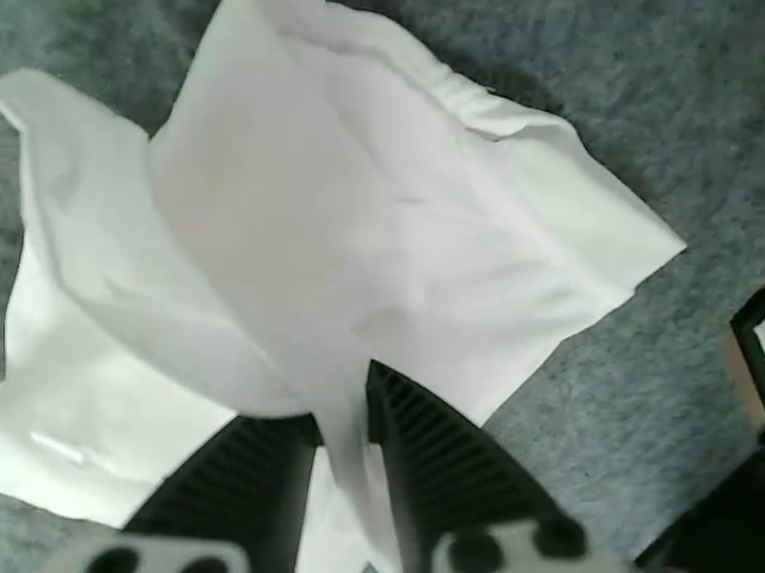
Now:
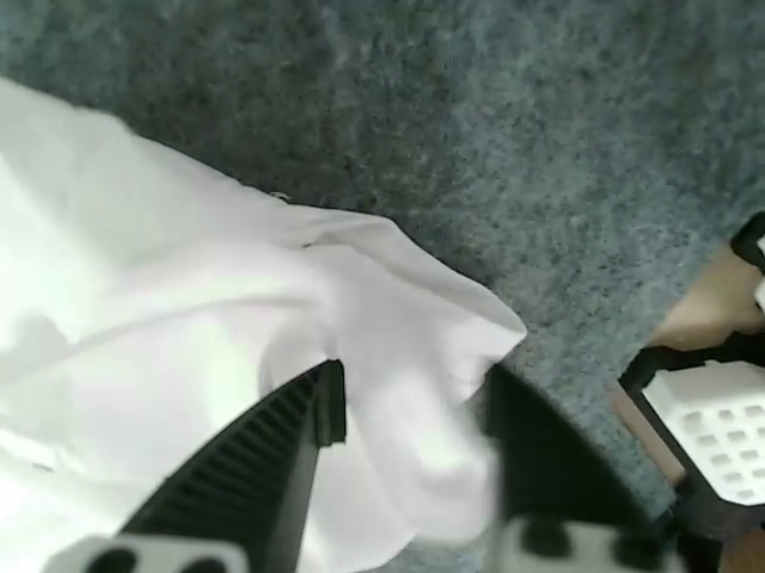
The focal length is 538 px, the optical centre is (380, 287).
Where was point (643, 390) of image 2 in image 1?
[755, 329]
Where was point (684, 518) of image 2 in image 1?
[760, 470]
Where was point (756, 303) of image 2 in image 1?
out of view
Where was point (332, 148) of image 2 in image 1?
[536, 48]
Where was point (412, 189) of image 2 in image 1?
[598, 98]
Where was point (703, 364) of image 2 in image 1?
out of view
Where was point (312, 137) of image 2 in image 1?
[521, 35]
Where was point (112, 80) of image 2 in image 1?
out of view
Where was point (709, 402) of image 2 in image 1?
out of view
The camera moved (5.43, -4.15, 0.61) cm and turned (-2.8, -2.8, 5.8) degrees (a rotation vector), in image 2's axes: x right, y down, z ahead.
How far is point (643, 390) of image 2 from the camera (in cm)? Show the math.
Match in image 1: (755, 329)
Lens distortion: small
With the camera's turn undone = (755, 329) rotated by (2.8, 2.8, -5.8) degrees = (796, 263)
Shift in x = 796 - 643 = 153 px
Pixels from centre = 796 - 380 = 416 px
Depth = (focal length * move right - pixels from centre * move ahead) / shift = (538 * 5.43 - 416 * 0.61) / 153 = (2921.34 - 253.76) / 153 = 2667.58 / 153 = 17.4 cm
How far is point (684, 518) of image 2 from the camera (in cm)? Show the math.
Match in image 1: (760, 470)
Lens distortion: small
With the camera's turn undone = (760, 470) rotated by (2.8, 2.8, -5.8) degrees = (811, 406)
Shift in x = 811 - 684 = 127 px
Pixels from centre = 811 - 380 = 431 px
Depth = (focal length * move right - pixels from centre * move ahead) / shift = (538 * 5.43 - 431 * 0.61) / 127 = (2921.34 - 262.91) / 127 = 2658.43 / 127 = 20.9 cm
